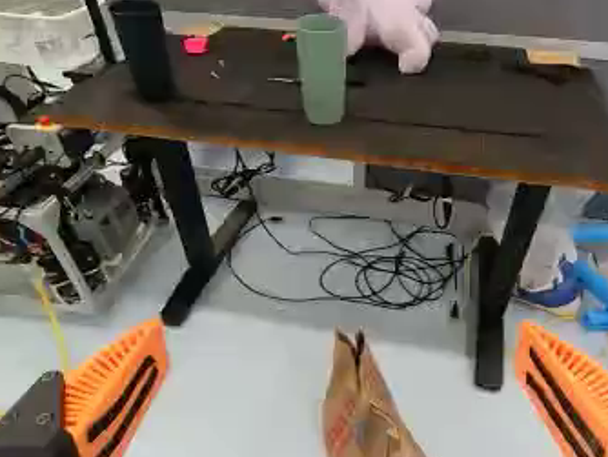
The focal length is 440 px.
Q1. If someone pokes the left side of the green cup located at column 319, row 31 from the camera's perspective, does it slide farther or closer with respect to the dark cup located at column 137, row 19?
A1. farther

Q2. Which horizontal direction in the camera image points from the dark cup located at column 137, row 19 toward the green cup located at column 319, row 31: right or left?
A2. right

